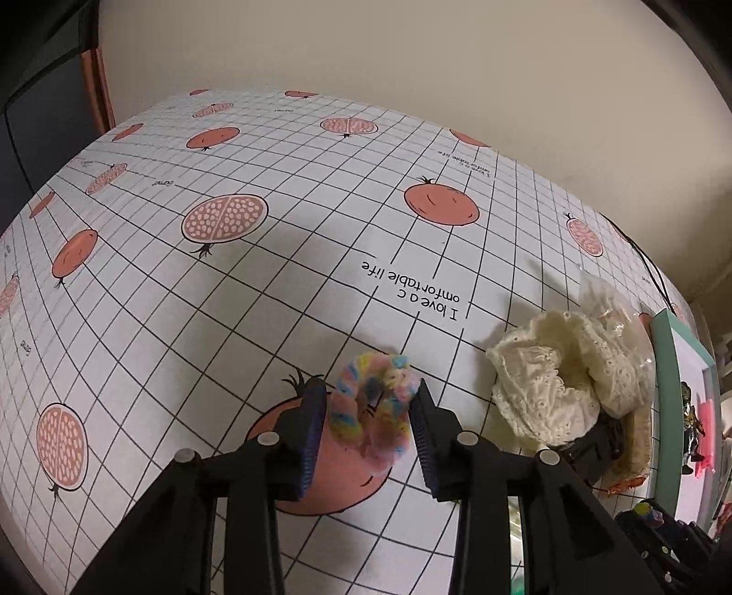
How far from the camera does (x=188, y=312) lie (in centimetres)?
14.4

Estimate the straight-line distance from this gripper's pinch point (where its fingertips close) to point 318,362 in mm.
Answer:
28

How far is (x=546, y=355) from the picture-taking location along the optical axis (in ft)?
0.431

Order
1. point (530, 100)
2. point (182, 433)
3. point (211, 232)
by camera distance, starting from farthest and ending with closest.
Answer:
point (530, 100) > point (211, 232) > point (182, 433)

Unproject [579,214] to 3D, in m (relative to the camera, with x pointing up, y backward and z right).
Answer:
(0.136, -0.280, 0.290)

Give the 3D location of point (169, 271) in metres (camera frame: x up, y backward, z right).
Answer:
(0.030, -0.157, -0.134)

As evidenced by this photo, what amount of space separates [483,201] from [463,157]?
95 mm

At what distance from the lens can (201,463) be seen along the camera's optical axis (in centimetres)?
6.2

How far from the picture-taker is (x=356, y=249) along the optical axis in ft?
0.603

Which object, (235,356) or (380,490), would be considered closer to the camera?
(380,490)

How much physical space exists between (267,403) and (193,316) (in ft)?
0.231

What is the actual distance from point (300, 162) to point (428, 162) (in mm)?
134

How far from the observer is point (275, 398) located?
12.8 cm

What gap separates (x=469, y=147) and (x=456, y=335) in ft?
0.954

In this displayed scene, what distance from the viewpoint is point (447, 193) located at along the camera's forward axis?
23.6 centimetres

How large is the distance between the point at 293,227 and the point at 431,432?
16.3cm

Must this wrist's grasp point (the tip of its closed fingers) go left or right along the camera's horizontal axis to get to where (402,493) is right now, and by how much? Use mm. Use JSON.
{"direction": "right", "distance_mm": 18}

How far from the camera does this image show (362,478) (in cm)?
11.4

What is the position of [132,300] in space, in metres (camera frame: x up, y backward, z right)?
(0.009, -0.142, -0.156)

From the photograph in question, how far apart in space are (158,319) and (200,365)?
1.81 inches

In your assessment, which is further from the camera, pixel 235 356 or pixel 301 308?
pixel 301 308

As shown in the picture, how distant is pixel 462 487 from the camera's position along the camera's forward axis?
0.206 ft

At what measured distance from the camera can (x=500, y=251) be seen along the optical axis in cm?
20.6

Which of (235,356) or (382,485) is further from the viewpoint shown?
(235,356)

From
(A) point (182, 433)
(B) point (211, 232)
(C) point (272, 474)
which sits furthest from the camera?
(B) point (211, 232)

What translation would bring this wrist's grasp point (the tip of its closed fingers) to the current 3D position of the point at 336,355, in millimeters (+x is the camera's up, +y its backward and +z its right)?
(13, -14, -14)

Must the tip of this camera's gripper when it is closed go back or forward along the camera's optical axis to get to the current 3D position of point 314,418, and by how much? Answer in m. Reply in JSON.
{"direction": "back", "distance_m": 0.041}
